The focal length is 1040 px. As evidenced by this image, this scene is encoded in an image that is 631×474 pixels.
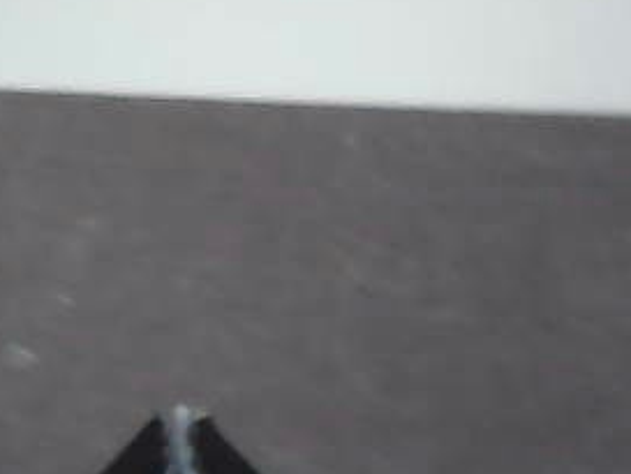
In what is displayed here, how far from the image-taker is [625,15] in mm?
764

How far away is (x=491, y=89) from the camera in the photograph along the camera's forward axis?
0.788 m

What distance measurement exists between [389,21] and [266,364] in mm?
360

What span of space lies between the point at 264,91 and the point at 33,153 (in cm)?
19.3

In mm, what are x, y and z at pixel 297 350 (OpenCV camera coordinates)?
(-9, 53, 492)

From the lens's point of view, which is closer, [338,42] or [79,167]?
[79,167]

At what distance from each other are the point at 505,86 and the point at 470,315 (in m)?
0.301

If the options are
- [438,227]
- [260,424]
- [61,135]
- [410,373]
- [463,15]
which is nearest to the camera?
[260,424]

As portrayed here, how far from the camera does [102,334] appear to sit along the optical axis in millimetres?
489

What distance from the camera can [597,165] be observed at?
0.719 m

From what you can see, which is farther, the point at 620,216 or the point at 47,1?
the point at 47,1

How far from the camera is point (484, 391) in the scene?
0.476 meters

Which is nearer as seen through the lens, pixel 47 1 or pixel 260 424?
pixel 260 424

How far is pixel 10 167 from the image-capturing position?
2.131ft

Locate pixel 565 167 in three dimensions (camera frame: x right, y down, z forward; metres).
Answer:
(0.162, -0.046, 0.711)

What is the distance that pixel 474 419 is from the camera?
0.458m

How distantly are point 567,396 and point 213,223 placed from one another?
22.5 centimetres

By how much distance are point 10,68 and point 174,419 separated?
2.281 feet

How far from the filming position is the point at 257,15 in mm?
754

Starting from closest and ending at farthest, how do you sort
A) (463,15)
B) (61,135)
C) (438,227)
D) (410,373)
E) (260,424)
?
(260,424) < (410,373) < (438,227) < (61,135) < (463,15)

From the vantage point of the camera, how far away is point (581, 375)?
0.494 m

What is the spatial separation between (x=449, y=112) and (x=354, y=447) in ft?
1.350

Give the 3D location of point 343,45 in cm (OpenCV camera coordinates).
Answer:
(2.0, -14.0, 76.7)
